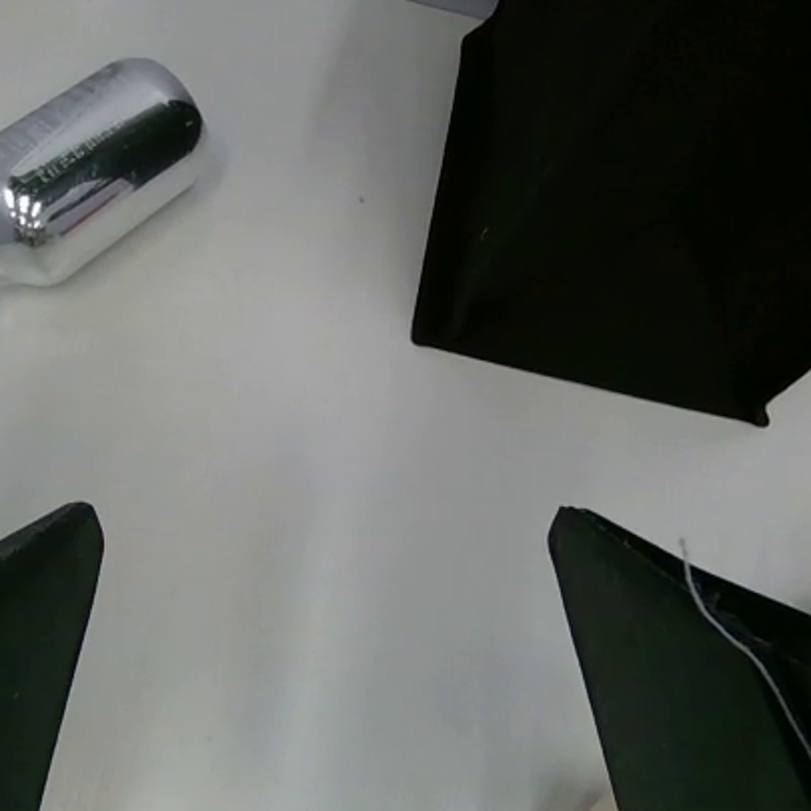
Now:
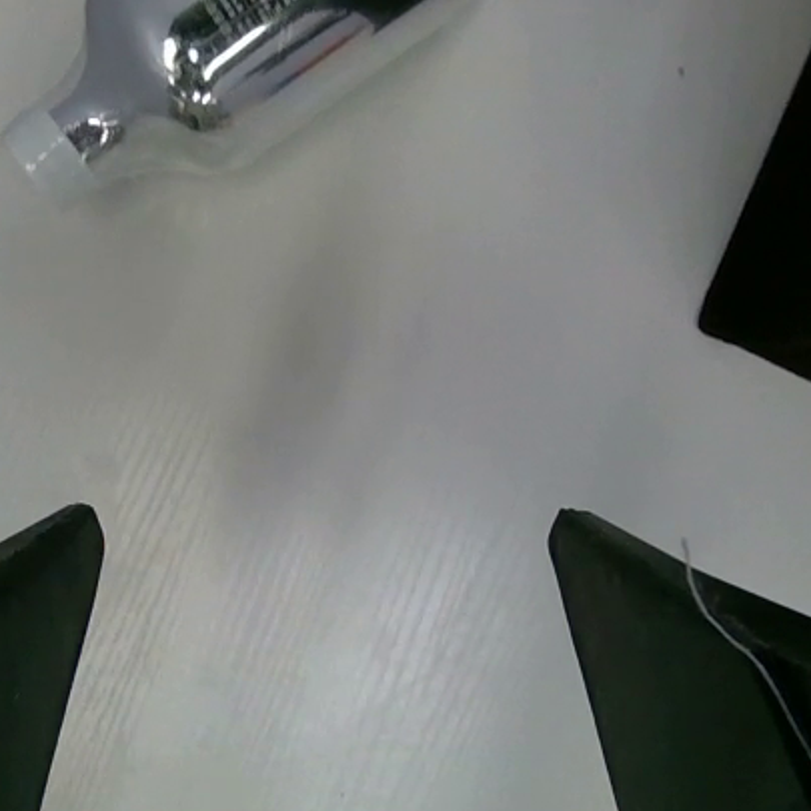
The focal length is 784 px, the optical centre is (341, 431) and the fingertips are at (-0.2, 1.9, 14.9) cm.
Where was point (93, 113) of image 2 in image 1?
out of view
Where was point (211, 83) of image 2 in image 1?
[37, 216]
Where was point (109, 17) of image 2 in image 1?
out of view
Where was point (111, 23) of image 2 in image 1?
out of view
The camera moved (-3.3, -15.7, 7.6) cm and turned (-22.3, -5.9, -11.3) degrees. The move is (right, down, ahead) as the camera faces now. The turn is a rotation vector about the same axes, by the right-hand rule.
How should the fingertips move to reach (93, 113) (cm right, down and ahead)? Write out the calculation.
In image 1: out of view, so can't triangulate
Depth ≈ 24.2 cm
Right of the camera = (x − centre x) × depth ÷ focal length = (93 − 341) × 24.2 ÷ 784 = -7.7 cm
Down from the camera = (y − centre y) × depth ÷ focal length = (113 − 431) × 24.2 ÷ 784 = -9.8 cm
Offset = (right, down, depth) − fingertips = (-7.7, -9.8, 24.2) − (-0.2, 1.9, 14.9) = (-7.5, -11.7, 9.3) cm
Would the fingertips close on that exact spot? no
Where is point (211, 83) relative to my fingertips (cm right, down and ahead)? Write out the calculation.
In image 1: (37, 216)
Lens distortion: small
Corrected for the turn = (37, 216) rotated by (22.3, 5.9, 11.3) degrees = (159, -220)
Disparity in y = -220 − 83 = -303 px
Pixels from centre = -220 − 431 = -651 px
Depth = (focal length × move down − pixels from centre × move ahead) ÷ disparity = (784 × (-15.7) − (-651) × 7.6) ÷ (-303) = (-12308.8 − (-4947.6)) ÷ (-303) = -7361.2 ÷ (-303) = 24.3 cm
Right of the camera = (x − centre x) × depth ÷ focal length = (211 − 341) × 24.3 ÷ 784 = -4.0 cm
Down from the camera = (y − centre y) × depth ÷ focal length = (83 − 431) × 24.3 ÷ 784 = -10.8 cm
Offset = (right, down, depth) − fingertips = (-4.0, -10.8, 24.3) − (-0.2, 1.9, 14.9) = (-3.8, -12.7, 9.4) cm
Would the fingertips close on that exact spot? no
